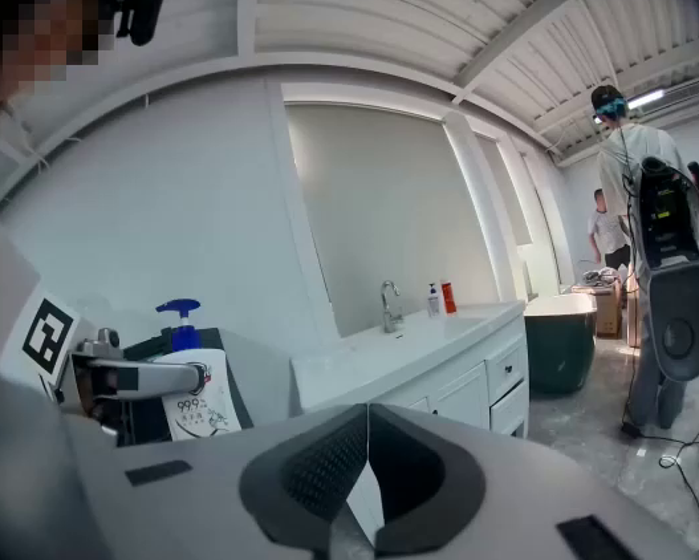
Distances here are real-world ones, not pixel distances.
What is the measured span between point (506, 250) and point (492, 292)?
409 millimetres

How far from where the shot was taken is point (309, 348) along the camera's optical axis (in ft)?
2.93

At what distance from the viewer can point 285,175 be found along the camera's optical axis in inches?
38.80

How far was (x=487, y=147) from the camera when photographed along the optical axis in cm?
192.2

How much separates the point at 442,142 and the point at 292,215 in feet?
5.62

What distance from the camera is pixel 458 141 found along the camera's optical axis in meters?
1.64

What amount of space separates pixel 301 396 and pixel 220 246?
0.76 metres

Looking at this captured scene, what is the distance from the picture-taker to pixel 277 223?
94.1cm

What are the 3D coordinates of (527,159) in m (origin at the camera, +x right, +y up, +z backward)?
(2.404, 1.773, -1.978)

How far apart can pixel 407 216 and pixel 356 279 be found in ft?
2.02

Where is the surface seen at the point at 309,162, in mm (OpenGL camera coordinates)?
(-266, 755, -1213)

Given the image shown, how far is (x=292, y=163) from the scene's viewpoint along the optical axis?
1.01 meters

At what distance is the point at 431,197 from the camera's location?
58.29 inches

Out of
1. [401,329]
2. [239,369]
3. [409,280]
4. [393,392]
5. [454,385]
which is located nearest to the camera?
[393,392]

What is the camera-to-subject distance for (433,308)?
1066 mm

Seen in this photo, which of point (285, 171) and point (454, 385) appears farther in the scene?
point (285, 171)

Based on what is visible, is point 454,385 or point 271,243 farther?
point 271,243
